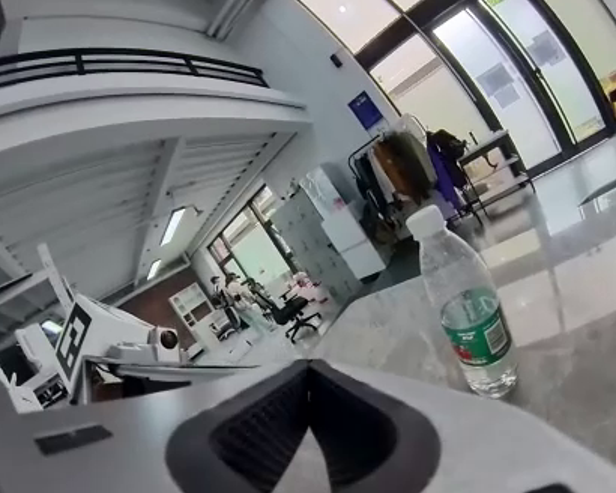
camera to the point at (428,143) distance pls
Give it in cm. Close to 240.9 cm.
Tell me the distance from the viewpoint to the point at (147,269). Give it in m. The camera is 4.876 m from the point at (147,269).
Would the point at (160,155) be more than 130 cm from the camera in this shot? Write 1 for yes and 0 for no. 1
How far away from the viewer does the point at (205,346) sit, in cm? The camera is 455.4 cm from the point at (205,346).
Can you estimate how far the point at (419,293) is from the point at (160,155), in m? They're about 2.906 m apart.
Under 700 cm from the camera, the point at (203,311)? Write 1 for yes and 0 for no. 1
